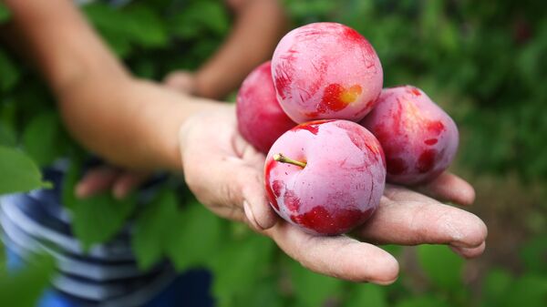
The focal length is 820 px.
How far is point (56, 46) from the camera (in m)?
0.55
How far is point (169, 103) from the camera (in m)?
0.53
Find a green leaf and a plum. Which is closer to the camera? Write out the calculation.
Green leaf: pixel (95, 211), depth ≈ 57.0 cm
Plum: pixel (325, 176), depth ≈ 39.6 cm
Comparison: 39.6 < 57.0
Answer: plum
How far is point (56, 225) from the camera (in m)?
0.62
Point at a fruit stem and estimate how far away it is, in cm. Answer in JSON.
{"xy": [288, 160], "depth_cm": 39.6}
